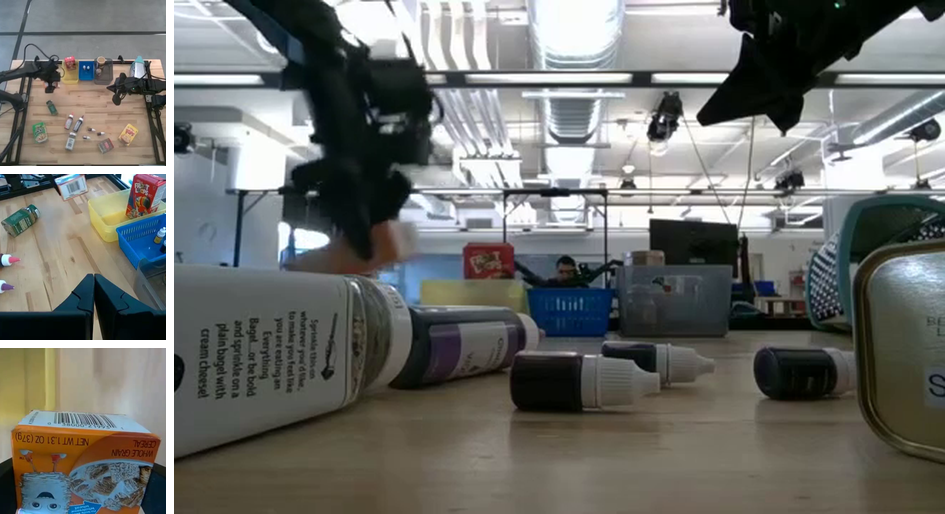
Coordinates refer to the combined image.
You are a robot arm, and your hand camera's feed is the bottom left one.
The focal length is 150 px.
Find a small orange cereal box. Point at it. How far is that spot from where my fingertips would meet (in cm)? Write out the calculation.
Where the fingertips would meet: at (77, 458), depth: about 11.0 cm
Small orange cereal box: at (85, 463), depth: about 7.2 cm
Forward = object depth - fingertip depth = 7.2 - 11.0 = -3.8 cm
Right of the fingertips: about 0.0 cm
Down from the fingertips: about -0.4 cm
Distance = sqrt(forward^2 + right^2 + down^2) = sqrt((-3.8)^2 + 0.0^2 + (-0.4)^2) = 3.8 cm
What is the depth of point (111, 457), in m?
0.071
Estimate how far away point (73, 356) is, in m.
0.195
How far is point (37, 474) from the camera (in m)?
0.074
